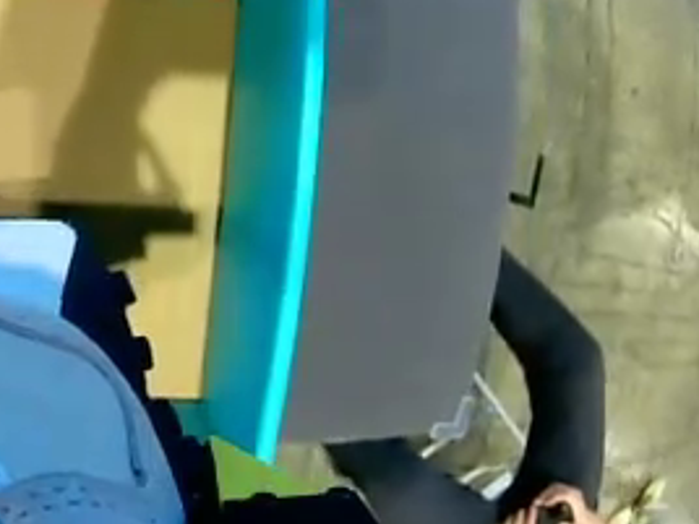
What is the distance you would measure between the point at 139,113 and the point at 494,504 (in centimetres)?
100.1

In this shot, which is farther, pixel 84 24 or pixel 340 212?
pixel 340 212

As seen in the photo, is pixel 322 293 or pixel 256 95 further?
pixel 322 293

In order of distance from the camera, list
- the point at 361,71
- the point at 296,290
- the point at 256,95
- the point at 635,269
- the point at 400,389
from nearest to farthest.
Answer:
the point at 296,290 → the point at 256,95 → the point at 361,71 → the point at 400,389 → the point at 635,269

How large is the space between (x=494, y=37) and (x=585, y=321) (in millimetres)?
1503

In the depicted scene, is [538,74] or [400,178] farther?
[538,74]

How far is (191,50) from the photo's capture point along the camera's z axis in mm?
322

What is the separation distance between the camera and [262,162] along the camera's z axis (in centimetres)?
27.6

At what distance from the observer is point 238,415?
11.39 inches

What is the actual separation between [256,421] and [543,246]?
4.687ft

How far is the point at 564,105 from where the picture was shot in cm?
147.2

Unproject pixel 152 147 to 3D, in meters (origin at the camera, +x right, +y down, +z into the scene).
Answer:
(-0.122, -0.073, 0.325)

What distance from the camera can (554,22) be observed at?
1402mm

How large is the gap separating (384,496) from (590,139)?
116.4cm

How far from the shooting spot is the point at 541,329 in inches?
44.27

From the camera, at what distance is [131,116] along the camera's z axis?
0.315 metres

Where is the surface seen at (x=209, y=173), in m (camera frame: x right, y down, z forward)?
(-0.089, -0.057, 0.344)

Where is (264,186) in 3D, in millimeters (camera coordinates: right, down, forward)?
(-42, -38, 271)

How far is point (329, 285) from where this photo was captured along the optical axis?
40.2 cm

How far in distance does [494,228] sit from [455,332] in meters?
0.091

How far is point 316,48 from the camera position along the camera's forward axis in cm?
21.7

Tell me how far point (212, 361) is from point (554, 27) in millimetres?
1450

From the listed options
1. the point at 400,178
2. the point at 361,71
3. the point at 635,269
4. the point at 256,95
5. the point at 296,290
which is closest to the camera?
the point at 296,290
